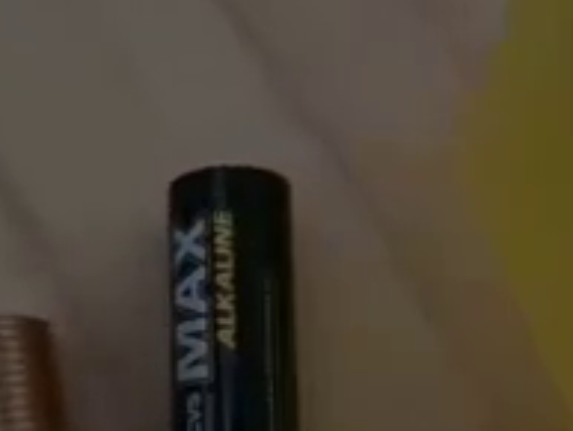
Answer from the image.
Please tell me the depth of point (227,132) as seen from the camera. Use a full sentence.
In camera coordinates, point (227,132) has a depth of 12.5 centimeters.
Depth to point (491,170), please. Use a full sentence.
From the look of it, point (491,170) is 12.9 centimeters from the camera.
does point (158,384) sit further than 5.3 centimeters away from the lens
yes
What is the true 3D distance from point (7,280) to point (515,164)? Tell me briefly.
Straight-line distance, point (7,280) to point (515,164): 6.6 centimeters.
